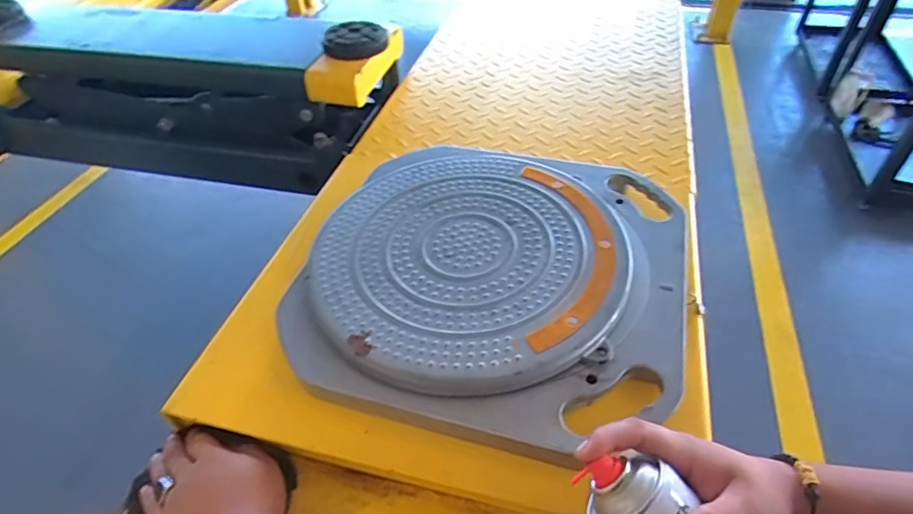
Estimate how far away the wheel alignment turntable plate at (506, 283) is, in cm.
55.8
